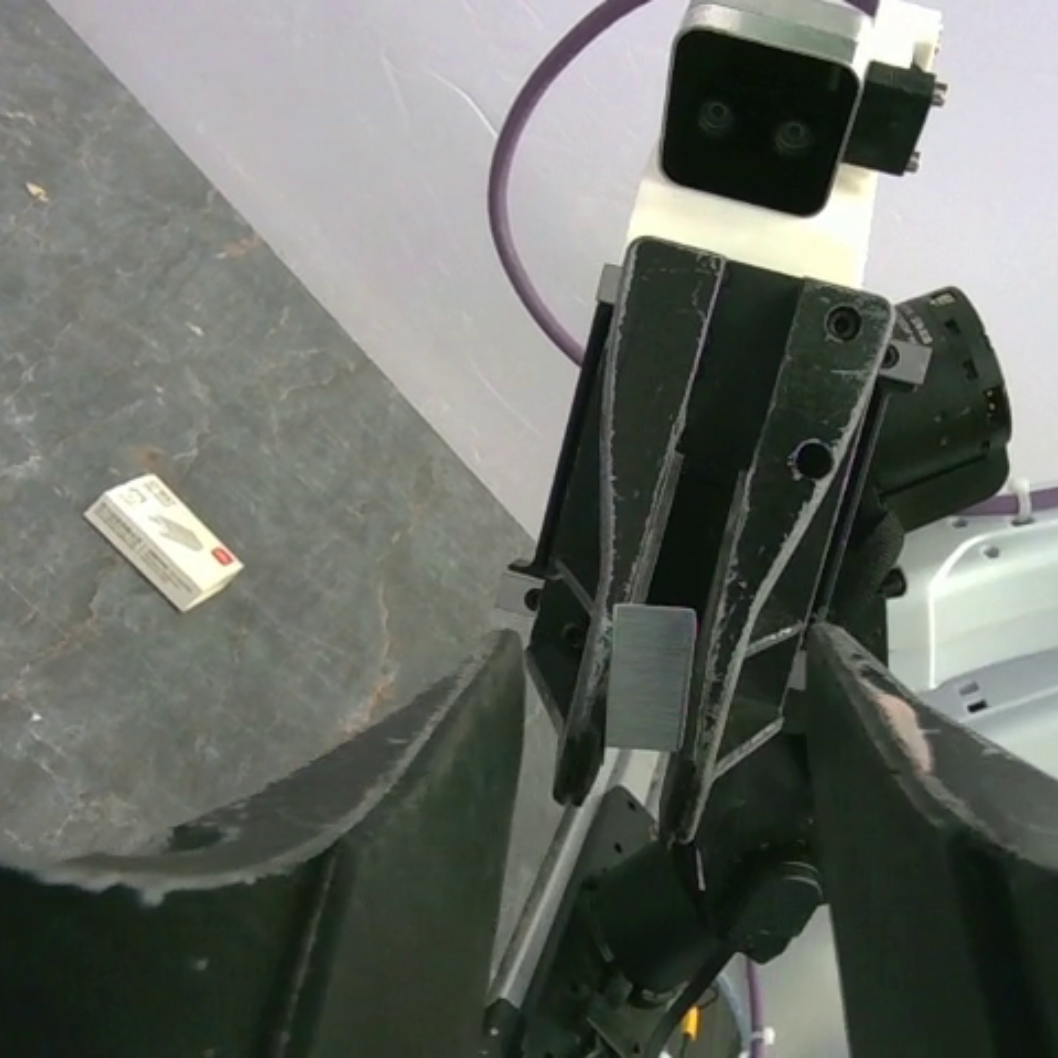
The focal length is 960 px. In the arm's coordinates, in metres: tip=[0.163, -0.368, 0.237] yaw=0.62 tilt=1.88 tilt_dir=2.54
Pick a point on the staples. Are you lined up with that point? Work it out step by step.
Staples: at (653, 673)
Where the gripper would land if lowered straight down: (661, 650)
Gap right in the picture: about 0.002 m
Gap up in the picture: about -0.001 m
Picture right, in the arm's axes = (cos(yaw), sin(yaw)) = (cos(0.62), sin(0.62)) = (0.814, 0.581)
Picture up, in the arm's axes = (-sin(yaw), cos(yaw)) = (-0.581, 0.814)
Move = gap right * picture right + gap up * picture up = 0.002 * (0.814, 0.581) + (-0.001) * (-0.581, 0.814) = (0.002, 0.000) m
Target = tip + move = (0.163, -0.368) + (0.002, 0.000) = (0.165, -0.368) m
Length of the move = sqrt(0.002^2 + 0.000^2) = 0.002 m
Lined up (within 0.02 m)? 0.002 < 0.02, so yes
